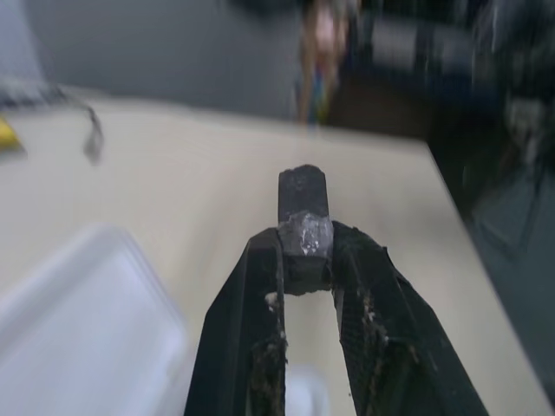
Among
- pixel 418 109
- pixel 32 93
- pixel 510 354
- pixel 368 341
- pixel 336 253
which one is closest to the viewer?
pixel 368 341

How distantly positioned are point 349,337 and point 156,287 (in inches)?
5.93

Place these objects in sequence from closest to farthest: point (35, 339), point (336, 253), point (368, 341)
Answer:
point (368, 341) → point (336, 253) → point (35, 339)

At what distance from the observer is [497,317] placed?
253mm

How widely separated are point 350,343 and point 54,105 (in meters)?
0.563

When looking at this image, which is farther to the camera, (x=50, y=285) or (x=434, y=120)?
(x=434, y=120)

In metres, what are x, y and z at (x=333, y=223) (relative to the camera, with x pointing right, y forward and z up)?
(0.016, 0.097, -0.004)

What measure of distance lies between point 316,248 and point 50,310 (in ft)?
0.380

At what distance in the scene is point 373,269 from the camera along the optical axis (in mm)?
73

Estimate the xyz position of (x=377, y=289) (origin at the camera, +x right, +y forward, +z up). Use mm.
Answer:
(20, 68, -16)

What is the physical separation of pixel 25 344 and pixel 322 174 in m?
0.124

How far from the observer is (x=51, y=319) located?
5.31 inches

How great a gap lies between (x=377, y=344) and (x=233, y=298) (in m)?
0.029

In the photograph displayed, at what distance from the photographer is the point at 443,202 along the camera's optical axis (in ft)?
1.237

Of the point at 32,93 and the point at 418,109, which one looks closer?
the point at 32,93

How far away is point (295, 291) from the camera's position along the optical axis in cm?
9.6

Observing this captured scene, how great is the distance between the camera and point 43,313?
0.133 m

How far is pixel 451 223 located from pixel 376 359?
1.072ft

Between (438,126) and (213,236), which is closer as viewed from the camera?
(213,236)

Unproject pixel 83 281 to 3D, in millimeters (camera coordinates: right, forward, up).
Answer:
(-86, 150, -31)

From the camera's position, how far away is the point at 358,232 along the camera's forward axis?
0.291 feet

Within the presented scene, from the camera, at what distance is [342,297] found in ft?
0.255

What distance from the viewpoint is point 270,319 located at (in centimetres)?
6.3
